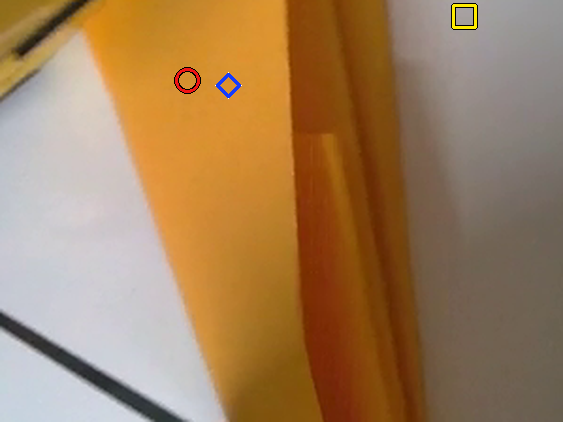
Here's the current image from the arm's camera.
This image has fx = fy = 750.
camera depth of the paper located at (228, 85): 0.084 m
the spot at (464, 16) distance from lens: 0.075 m
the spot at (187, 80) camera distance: 0.088 m
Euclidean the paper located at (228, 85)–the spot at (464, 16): 0.026 m
